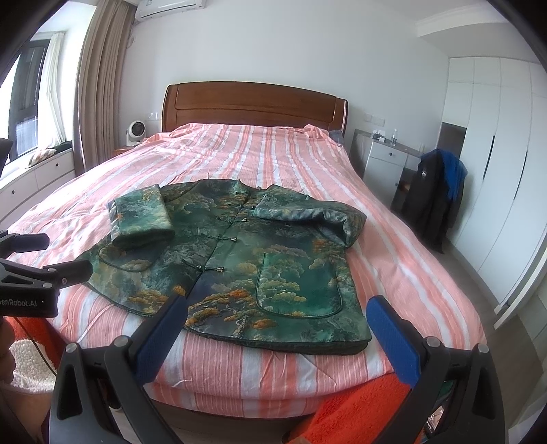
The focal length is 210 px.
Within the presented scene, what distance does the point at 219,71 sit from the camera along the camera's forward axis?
1670mm

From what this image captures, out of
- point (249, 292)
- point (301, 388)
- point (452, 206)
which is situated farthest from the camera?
point (452, 206)

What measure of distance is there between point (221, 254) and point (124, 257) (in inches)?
7.50

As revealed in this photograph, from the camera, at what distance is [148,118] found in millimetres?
1866

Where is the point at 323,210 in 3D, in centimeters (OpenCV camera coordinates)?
(11.0, -5.5, 48.0)

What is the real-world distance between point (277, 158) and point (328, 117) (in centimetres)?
104.8

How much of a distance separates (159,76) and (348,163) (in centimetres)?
225.0

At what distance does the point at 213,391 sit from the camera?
223 millimetres

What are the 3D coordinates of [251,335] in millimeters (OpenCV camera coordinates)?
(-32, 131, 252)

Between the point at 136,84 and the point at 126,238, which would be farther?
the point at 136,84

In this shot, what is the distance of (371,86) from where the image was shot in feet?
5.834

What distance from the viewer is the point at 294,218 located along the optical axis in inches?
19.55

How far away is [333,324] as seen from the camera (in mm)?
280

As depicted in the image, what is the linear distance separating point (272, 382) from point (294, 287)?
15.6 centimetres

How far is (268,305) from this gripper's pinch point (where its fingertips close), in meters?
0.183

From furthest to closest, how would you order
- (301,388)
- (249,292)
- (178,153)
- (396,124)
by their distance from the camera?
(396,124)
(178,153)
(249,292)
(301,388)

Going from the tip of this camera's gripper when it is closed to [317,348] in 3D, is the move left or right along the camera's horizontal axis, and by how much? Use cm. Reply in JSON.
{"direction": "right", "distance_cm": 5.6}

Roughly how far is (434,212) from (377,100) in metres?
1.399

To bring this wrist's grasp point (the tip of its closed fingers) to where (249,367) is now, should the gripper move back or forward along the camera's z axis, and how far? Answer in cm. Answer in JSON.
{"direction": "forward", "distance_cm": 11.2}

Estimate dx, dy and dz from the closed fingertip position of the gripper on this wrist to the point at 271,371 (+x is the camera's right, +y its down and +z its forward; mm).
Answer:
(-6, 148, 114)

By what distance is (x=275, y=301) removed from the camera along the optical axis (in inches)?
12.10

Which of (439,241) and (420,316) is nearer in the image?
(420,316)

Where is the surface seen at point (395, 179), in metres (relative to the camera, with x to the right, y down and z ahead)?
(1.201, -0.554, 1.839)

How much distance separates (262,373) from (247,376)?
21 mm

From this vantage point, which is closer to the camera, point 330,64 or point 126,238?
point 126,238

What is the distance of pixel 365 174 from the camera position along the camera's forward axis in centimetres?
183.0

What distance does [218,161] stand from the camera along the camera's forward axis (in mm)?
1087
